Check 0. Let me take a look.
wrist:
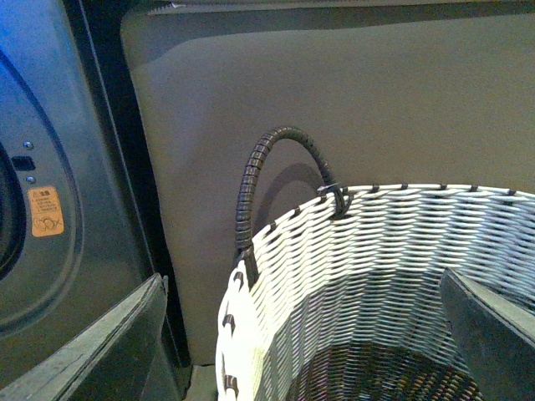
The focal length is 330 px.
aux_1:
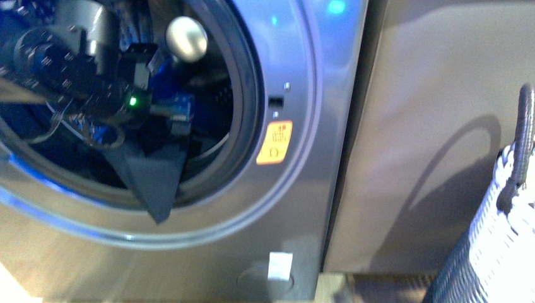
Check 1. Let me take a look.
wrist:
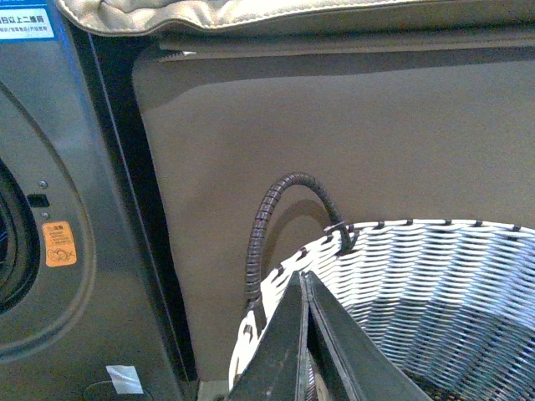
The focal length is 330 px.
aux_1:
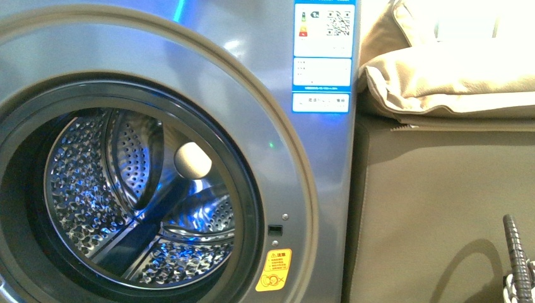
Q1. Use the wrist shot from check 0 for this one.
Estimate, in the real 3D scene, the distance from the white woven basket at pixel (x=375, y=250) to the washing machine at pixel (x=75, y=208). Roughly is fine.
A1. 342 millimeters

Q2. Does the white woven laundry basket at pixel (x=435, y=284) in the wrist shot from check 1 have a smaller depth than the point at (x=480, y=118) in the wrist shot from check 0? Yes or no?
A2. no

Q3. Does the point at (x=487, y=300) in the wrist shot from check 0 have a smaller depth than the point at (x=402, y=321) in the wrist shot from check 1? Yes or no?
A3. yes

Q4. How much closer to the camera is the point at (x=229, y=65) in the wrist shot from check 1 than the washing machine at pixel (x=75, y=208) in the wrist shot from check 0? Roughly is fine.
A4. 68 millimeters

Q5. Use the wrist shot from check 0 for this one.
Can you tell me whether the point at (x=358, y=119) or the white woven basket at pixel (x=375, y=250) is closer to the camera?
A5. the point at (x=358, y=119)

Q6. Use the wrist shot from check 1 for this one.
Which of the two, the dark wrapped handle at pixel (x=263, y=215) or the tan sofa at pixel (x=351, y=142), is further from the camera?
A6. the tan sofa

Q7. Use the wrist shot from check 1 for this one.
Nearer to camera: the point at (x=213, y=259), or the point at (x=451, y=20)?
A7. the point at (x=451, y=20)

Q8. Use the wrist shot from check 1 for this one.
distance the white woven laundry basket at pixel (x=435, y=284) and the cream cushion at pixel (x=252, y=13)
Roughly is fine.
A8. 360 millimeters

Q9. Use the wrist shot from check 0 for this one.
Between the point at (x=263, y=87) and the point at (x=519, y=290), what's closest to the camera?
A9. the point at (x=263, y=87)

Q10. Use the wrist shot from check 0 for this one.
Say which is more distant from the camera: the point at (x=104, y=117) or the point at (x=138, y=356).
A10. the point at (x=104, y=117)

